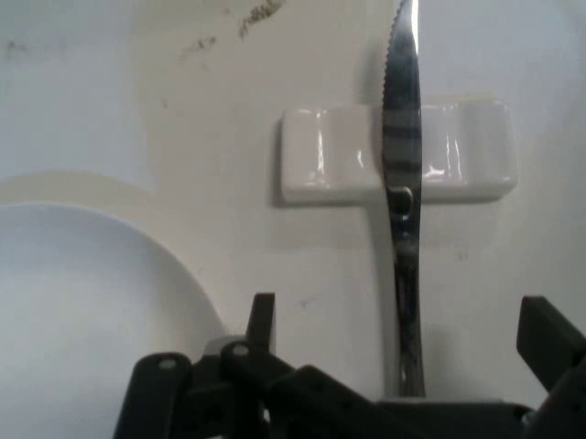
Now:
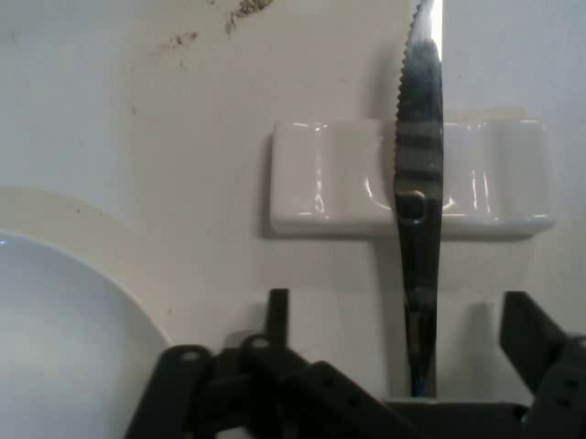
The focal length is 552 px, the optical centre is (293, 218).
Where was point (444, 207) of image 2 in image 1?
[424, 176]
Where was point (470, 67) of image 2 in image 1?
[445, 58]
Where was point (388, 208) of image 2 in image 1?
[378, 177]
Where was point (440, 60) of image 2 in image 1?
[417, 54]
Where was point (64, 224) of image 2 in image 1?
[111, 200]
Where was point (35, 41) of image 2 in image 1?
[80, 49]
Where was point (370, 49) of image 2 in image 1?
[361, 46]
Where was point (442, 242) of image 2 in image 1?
[423, 206]
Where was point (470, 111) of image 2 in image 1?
[446, 95]
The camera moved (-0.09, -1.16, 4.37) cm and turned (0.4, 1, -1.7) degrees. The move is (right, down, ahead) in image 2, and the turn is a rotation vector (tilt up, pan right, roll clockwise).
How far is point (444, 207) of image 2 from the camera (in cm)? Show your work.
In image 1: (424, 176)
Lens distortion: small
Corrected for the turn = (424, 176) rotated by (-0.4, -1, 1.7) degrees = (415, 184)
Parallax in x = 415 - 444 = -29 px
Pixels from centre = 415 - 293 = 122 px
Depth = (focal length · move right - pixels from centre · move ahead) / parallax = (552 · (-0.09) - 122 · 4.37) / (-29) = (-49.68 - 533.14) / (-29) = -582.82 / (-29) = 20.1 cm
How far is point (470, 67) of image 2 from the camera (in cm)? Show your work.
In image 1: (445, 58)
Lens distortion: small
Corrected for the turn = (445, 58) rotated by (-0.4, -1, 1.7) degrees = (439, 67)
Parallax in x = 439 - 470 = -31 px
Pixels from centre = 439 - 293 = 146 px
Depth = (focal length · move right - pixels from centre · move ahead) / parallax = (552 · (-0.09) - 146 · 4.37) / (-31) = (-49.68 - 638.02) / (-31) = -687.7 / (-31) = 22.2 cm
